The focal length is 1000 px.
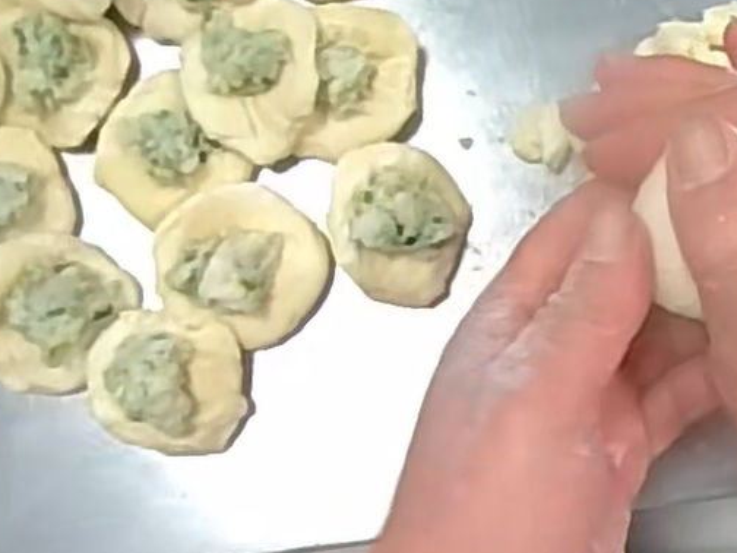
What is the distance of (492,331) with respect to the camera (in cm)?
25.6

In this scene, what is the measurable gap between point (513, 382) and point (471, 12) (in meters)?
0.201

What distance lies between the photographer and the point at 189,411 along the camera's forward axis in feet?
1.209

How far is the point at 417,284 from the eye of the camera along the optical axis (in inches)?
14.46

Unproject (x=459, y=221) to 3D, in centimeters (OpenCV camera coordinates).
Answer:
(3.4, -2.0, 36.8)

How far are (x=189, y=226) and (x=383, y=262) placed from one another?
0.071 meters

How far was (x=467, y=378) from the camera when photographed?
0.814 ft

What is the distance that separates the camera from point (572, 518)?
0.233m

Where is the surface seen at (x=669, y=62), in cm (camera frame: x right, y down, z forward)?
(8.9, -6.4, 29.0)

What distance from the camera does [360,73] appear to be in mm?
367

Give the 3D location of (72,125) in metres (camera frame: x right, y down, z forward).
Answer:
(-0.107, -0.055, 0.385)

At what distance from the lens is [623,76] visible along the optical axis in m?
0.293

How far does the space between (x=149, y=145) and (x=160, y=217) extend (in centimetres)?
2.7

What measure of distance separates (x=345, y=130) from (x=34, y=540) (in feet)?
0.630

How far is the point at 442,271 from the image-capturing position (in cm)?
36.8

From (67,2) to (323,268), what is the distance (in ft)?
0.431

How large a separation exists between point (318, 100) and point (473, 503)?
18.6 cm

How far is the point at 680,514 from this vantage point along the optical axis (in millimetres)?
438
